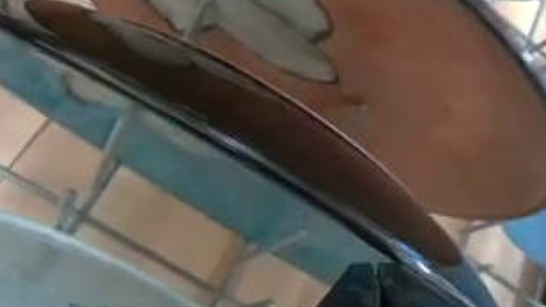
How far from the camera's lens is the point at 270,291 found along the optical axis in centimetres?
34.5

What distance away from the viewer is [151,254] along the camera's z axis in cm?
32.7

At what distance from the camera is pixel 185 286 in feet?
1.08

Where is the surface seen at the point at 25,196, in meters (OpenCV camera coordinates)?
(-0.128, 0.023, 0.315)

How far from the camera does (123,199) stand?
332 millimetres

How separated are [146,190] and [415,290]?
266 millimetres

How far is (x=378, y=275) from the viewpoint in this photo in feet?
0.32

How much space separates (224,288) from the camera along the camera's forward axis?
33.5 centimetres

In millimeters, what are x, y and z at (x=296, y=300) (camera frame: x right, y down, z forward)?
(15, 90, 349)

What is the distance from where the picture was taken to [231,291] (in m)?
0.34

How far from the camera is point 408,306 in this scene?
0.269ft

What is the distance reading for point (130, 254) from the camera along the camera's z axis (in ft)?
1.06

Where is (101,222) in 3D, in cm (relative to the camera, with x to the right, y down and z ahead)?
(-9.2, 3.8, 32.4)
